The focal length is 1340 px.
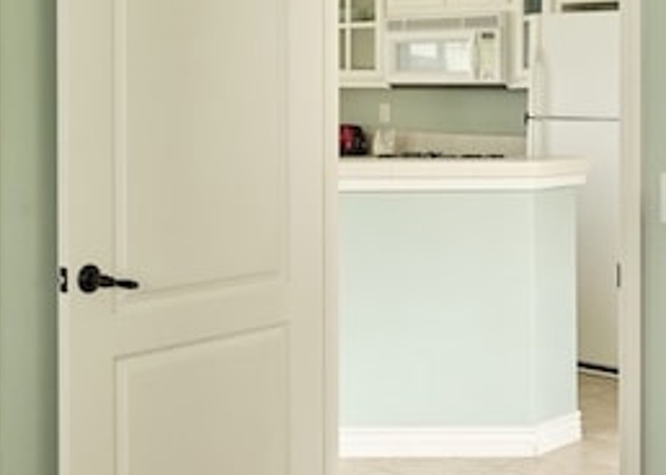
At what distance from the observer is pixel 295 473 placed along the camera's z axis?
3.79m

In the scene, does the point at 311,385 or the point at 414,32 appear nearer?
the point at 311,385

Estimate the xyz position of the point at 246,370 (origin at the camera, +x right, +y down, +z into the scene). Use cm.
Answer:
(-23, 35, 360)

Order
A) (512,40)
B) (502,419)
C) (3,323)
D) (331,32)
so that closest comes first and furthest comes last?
1. (3,323)
2. (331,32)
3. (502,419)
4. (512,40)

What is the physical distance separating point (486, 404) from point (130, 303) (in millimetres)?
2348

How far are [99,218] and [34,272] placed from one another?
0.23m

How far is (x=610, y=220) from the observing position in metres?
6.69

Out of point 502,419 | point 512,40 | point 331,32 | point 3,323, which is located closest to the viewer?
point 3,323

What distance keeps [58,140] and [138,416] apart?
0.71 meters

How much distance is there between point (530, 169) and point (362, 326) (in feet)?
2.86

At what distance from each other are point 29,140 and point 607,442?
3.17 metres

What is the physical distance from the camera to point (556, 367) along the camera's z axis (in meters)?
5.43

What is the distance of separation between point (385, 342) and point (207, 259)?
188cm

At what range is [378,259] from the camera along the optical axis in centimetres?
519

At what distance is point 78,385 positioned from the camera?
316 centimetres

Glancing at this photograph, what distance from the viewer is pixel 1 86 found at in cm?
310

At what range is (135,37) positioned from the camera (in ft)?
10.5

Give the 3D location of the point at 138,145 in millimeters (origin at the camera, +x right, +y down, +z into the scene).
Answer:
(-474, -221, 3235)

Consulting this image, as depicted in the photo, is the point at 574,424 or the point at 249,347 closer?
the point at 249,347

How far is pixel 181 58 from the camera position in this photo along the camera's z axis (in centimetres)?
332

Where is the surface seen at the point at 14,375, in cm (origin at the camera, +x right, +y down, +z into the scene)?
(-77, 33, 321)

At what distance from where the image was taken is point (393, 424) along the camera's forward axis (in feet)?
17.2

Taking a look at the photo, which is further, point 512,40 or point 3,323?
point 512,40
